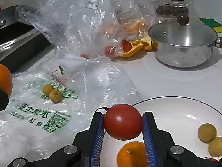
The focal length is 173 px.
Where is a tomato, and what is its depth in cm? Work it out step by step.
Pixel: (123, 121)
Endpoints: (104, 122), (142, 122)
Size in pixels = 142 − 104 = 38 px
Real size ≈ 2.6 cm
Distance from the camera = focal length × real size / size in pixels = 173 × 2.6 / 38 = 11.8 cm
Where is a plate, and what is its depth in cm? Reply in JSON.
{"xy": [184, 109], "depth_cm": 24.9}
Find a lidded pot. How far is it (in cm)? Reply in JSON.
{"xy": [184, 47], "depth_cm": 32.9}
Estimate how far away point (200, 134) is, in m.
0.206
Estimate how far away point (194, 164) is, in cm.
6.6
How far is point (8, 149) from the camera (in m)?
0.232
